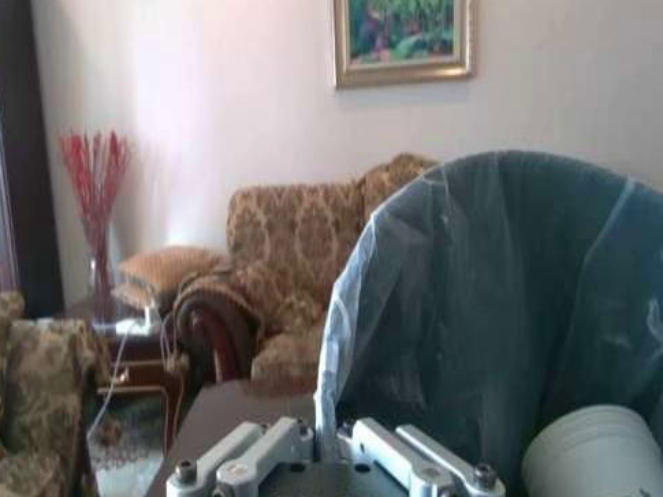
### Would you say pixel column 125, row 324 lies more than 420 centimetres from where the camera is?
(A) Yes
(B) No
B

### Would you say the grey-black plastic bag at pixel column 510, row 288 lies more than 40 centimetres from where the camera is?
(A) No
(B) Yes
A

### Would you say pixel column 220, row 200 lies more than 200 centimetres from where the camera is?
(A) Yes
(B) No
A

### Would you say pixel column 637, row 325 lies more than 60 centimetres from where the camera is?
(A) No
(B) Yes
A

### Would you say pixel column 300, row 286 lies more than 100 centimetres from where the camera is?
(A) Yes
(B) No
A

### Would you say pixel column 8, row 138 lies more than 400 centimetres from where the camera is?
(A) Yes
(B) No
B

